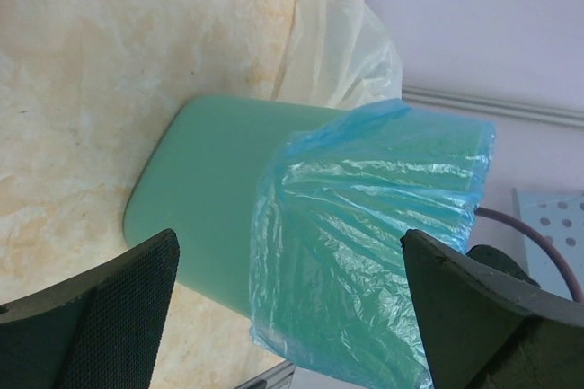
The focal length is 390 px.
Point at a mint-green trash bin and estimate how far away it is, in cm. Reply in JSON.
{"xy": [209, 207], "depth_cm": 29.6}
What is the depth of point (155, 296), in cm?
12.3
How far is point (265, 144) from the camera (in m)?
0.30
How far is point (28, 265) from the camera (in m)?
0.27
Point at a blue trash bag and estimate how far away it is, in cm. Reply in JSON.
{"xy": [363, 243], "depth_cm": 24.7}
